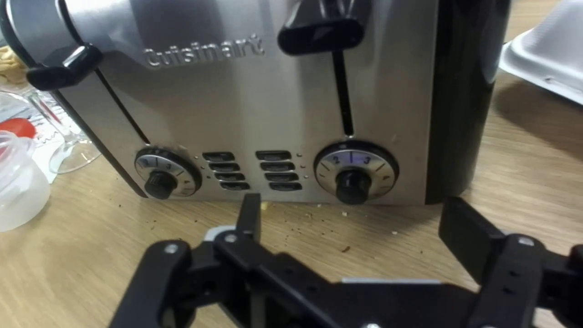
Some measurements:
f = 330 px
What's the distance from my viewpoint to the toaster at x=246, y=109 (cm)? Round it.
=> From the viewpoint of this photo, the toaster at x=246, y=109 is 19 cm away.
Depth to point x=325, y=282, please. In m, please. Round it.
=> From the viewpoint of this photo, point x=325, y=282 is 0.09 m away.
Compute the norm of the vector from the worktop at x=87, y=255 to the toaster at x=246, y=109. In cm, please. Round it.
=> The distance from the worktop at x=87, y=255 to the toaster at x=246, y=109 is 20 cm.
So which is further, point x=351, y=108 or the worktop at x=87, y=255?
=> Of point x=351, y=108 and the worktop at x=87, y=255, the camera is farther from the worktop at x=87, y=255.
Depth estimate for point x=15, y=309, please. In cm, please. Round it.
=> The camera is separated from point x=15, y=309 by 26 cm.
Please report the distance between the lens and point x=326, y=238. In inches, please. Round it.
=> From the lens, point x=326, y=238 is about 9 in away.
